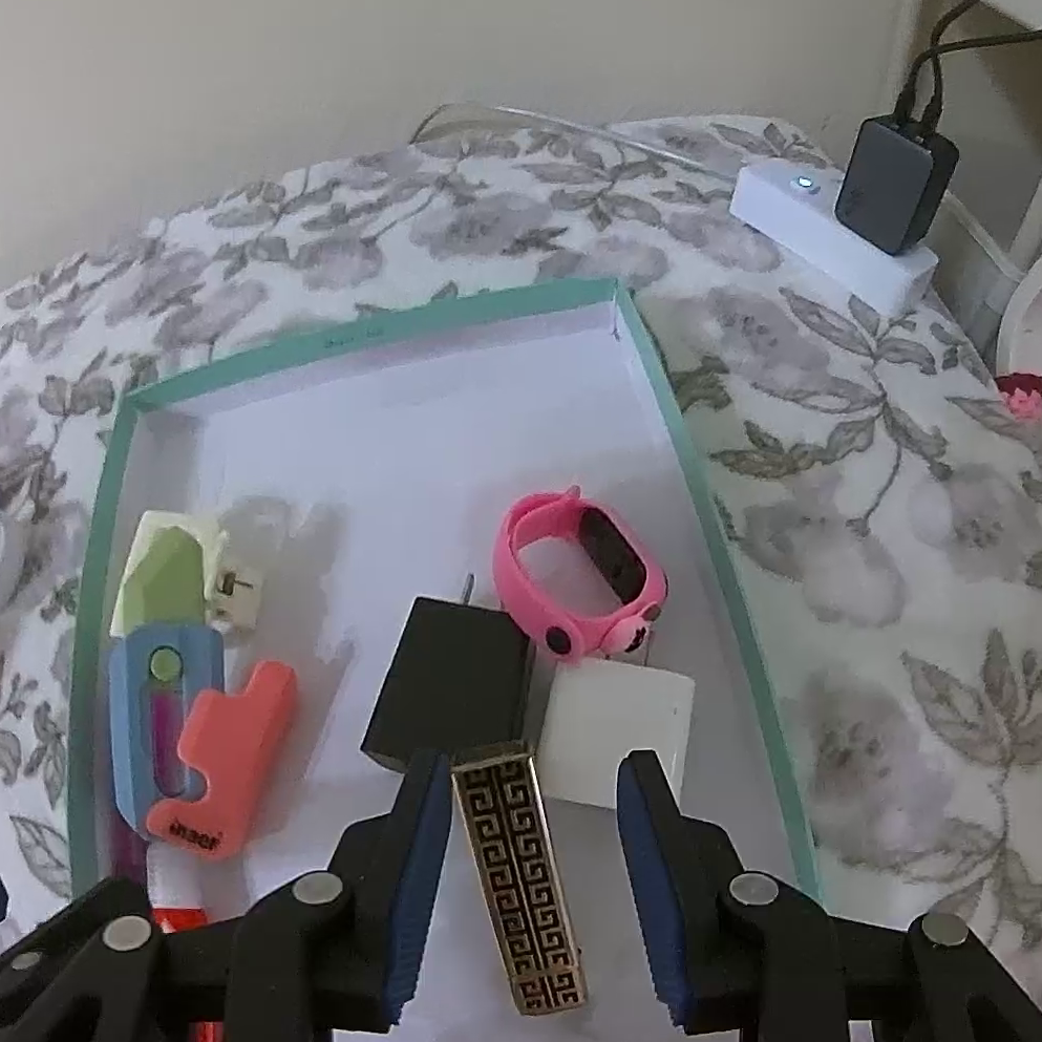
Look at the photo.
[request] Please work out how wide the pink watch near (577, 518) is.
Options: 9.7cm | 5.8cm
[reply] 5.8cm
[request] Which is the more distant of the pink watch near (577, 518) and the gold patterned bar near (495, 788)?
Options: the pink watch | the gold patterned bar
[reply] the pink watch
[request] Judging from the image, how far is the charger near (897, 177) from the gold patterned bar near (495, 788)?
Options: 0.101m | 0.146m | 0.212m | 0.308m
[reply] 0.308m
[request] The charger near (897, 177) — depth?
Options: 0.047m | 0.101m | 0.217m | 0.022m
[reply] 0.217m
